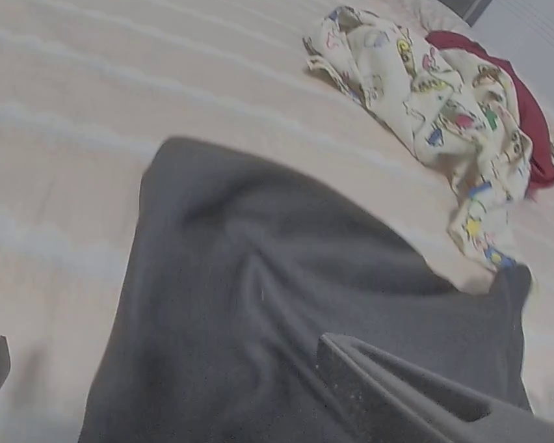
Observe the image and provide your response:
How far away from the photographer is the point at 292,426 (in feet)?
0.43

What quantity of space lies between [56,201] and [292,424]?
14.7cm

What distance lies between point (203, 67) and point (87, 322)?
22.8 cm

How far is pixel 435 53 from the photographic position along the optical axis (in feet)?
1.40

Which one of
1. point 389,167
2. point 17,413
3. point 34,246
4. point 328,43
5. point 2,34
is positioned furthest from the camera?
point 328,43

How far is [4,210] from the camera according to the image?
0.403 feet

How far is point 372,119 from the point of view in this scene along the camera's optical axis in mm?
368

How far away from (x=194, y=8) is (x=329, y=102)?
18.6 centimetres

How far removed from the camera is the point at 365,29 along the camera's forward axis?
36.8 centimetres

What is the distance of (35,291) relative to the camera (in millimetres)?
117

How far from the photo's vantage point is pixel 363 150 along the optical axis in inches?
12.45

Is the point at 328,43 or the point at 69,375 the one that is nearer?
the point at 69,375

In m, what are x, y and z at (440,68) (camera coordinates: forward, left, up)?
(0.426, -0.228, 0.191)

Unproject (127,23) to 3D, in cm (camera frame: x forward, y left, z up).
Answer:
(25.2, 12.6, 18.0)

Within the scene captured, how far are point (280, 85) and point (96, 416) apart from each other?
297 mm

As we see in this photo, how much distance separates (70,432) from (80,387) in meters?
0.02

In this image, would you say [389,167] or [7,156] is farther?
[389,167]

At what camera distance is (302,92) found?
32.3 centimetres

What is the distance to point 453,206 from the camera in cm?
35.3

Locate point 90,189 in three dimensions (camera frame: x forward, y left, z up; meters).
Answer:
(0.154, 0.094, 0.015)

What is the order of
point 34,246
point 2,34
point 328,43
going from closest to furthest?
point 34,246, point 2,34, point 328,43

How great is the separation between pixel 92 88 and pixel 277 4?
38.8 centimetres
